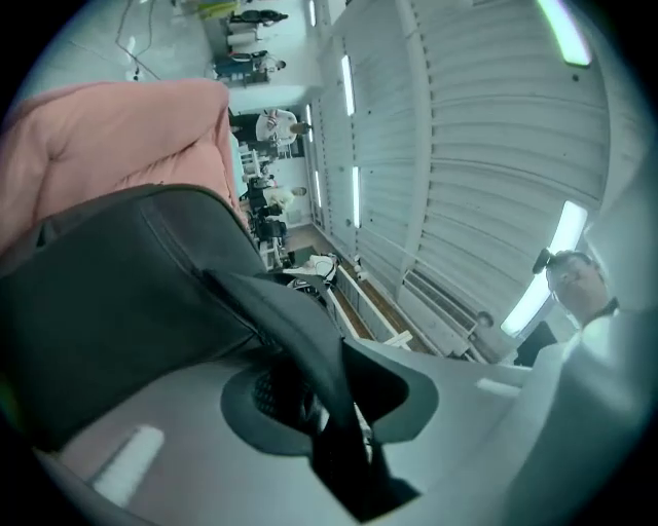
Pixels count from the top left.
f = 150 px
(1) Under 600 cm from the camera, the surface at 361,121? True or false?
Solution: True.
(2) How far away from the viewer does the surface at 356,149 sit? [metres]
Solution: 3.060 m.
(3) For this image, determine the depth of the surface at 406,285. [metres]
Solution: 2.377 m.
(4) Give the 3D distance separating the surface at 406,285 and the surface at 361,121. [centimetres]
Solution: 333.7 cm.
